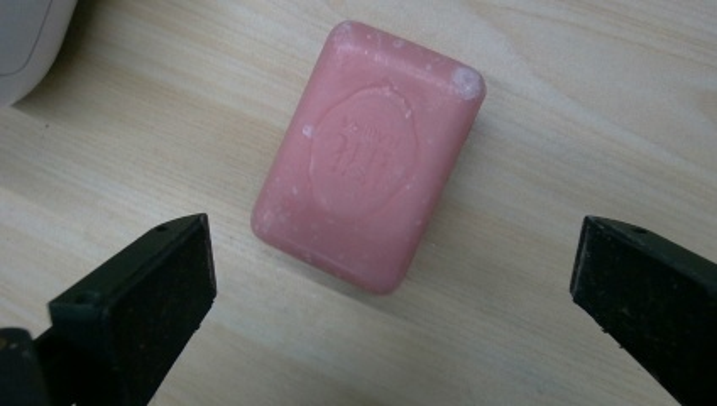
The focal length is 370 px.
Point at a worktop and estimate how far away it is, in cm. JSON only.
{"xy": [548, 127], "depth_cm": 13.3}
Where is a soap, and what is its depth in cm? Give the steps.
Position in the image: (367, 156)
Endpoints: (319, 265), (416, 44)
Apparent size = sqrt((416 - 319)^2 + (265 - 44)^2) = 241 px
Physical size ≈ 7.5 cm
Depth = focal length * physical size / apparent size = 370 * 7.5 / 241 = 11.5 cm
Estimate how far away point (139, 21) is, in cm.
14.9
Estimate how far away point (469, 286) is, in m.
0.136
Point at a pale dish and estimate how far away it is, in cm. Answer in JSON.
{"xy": [29, 43], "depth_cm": 11.9}
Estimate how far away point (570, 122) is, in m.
0.132
